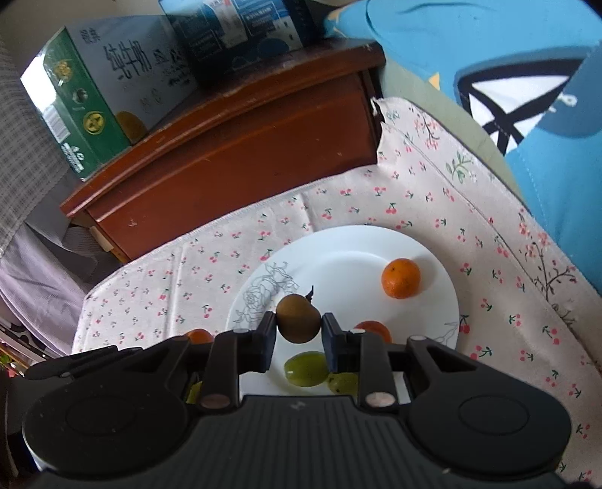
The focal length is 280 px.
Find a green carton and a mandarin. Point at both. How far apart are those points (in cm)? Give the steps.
Green carton: at (87, 98), depth ≈ 22.1 cm
Mandarin: at (400, 278), depth ≈ 20.7 cm
Difference across the image ≈ 38.5 cm
Depth difference = 22.1 - 20.7 = 1.4 cm
Distance = √(difference across the image² + depth difference²) = √(38.5² + 1.4²) = 38.5 cm
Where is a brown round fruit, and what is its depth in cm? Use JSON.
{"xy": [298, 318], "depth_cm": 13.7}
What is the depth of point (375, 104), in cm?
30.3
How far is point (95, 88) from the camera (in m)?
0.217
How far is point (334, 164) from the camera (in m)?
0.359
